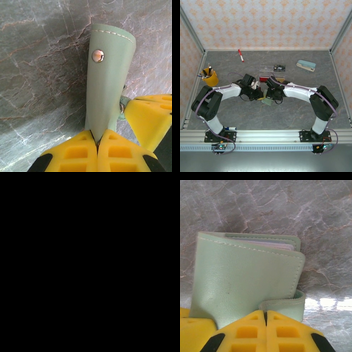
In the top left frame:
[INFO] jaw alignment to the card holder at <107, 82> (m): 0.006 to the right and 0.040 up
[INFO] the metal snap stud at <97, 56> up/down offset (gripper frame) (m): 0.054 up
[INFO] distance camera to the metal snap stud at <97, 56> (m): 0.074
